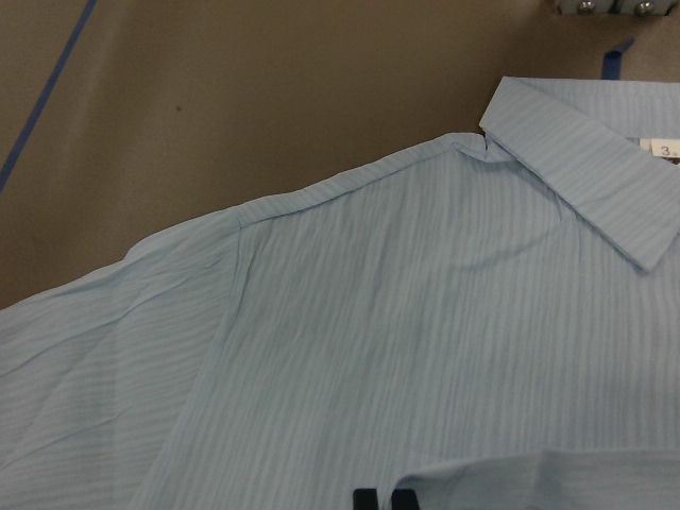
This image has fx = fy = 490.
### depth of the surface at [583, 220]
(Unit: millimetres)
261 mm

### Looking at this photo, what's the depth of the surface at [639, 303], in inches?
9.5 in

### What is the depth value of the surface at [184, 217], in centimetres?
31.2 cm

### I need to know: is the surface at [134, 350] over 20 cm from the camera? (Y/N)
Y

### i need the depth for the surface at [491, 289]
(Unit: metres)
0.257 m

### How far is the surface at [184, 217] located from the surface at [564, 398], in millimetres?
238 mm

